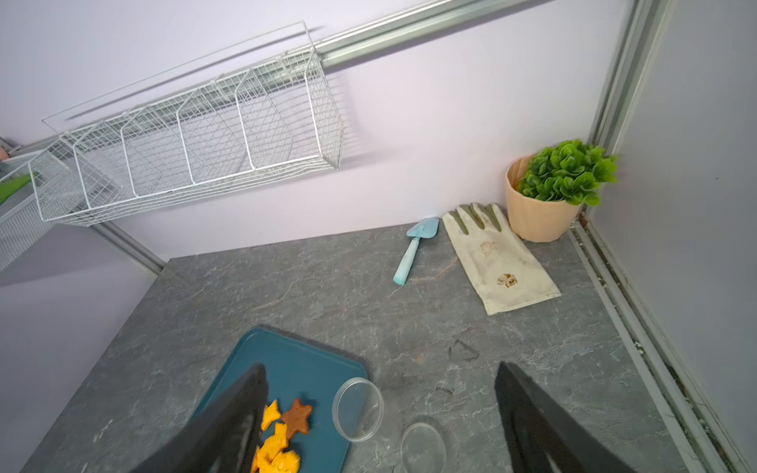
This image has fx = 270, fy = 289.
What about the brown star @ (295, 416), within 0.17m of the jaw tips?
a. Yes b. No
b. No
